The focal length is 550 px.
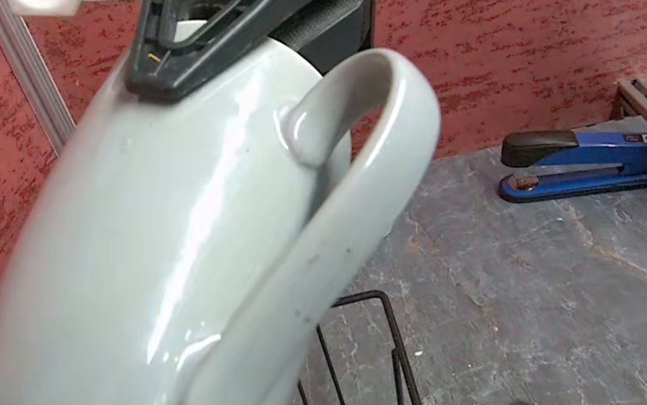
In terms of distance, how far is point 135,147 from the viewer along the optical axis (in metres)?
0.116

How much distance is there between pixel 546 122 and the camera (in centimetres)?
77.1

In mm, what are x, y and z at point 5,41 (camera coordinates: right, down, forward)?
(-438, -206, 680)

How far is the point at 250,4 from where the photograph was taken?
0.137 meters

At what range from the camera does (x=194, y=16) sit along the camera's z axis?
16.9cm

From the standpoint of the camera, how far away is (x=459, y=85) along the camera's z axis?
74.2 centimetres

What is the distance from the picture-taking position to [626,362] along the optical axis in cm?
46.4

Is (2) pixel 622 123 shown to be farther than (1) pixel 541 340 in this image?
Yes

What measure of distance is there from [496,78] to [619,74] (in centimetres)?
13.8

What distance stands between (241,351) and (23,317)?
0.137 feet

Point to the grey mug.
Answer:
[180,281]

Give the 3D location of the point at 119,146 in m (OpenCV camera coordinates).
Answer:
(-0.045, -0.012, 0.116)

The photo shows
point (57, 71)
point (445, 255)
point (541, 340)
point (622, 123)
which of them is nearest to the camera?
point (541, 340)

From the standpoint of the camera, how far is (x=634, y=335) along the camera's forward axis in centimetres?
47.8

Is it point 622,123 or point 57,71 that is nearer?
point 622,123

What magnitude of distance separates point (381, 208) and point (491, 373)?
0.410 m

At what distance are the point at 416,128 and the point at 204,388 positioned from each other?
0.193ft

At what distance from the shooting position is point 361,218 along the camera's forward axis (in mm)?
105
